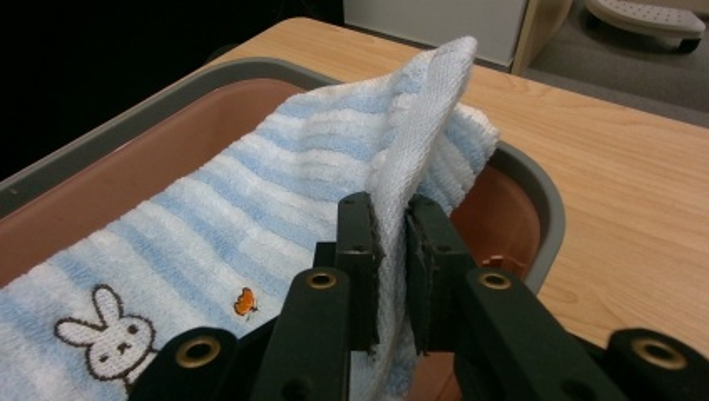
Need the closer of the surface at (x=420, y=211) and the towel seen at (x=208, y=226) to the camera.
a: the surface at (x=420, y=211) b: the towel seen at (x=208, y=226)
a: the surface at (x=420, y=211)
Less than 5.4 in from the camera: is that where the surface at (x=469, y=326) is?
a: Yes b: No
a: Yes
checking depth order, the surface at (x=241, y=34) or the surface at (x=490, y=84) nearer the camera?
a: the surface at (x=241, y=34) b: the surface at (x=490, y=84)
b: the surface at (x=490, y=84)
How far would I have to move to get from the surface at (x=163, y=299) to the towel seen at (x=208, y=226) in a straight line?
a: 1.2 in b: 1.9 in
a: 1.2 in
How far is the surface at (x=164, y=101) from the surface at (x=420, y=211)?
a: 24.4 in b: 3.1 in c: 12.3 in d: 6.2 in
d: 6.2 in
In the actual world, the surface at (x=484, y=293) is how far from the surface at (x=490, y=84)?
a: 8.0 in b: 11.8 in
b: 11.8 in
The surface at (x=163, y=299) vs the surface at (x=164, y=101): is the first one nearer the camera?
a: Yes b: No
a: Yes
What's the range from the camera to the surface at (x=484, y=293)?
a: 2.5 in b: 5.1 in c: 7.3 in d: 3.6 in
a: 2.5 in
